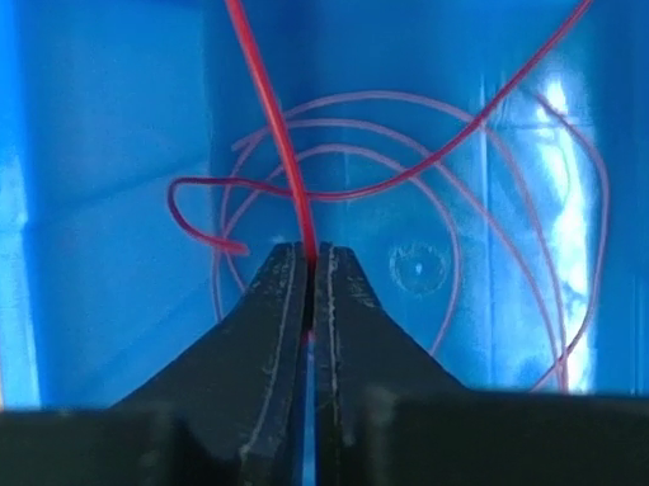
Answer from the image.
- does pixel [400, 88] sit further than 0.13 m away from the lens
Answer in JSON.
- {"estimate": true}
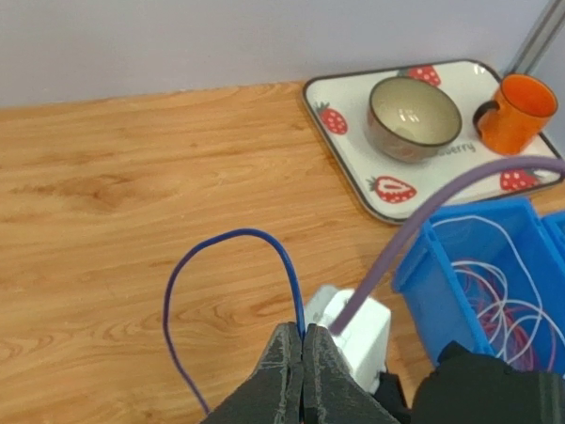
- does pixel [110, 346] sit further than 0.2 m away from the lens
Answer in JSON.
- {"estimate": true}
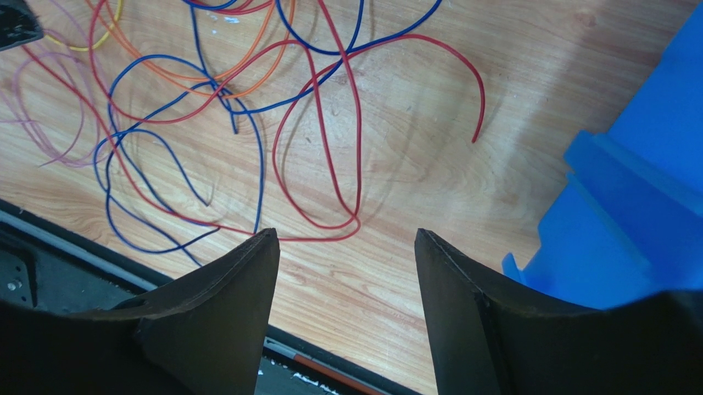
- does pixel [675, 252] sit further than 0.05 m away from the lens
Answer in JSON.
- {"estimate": true}
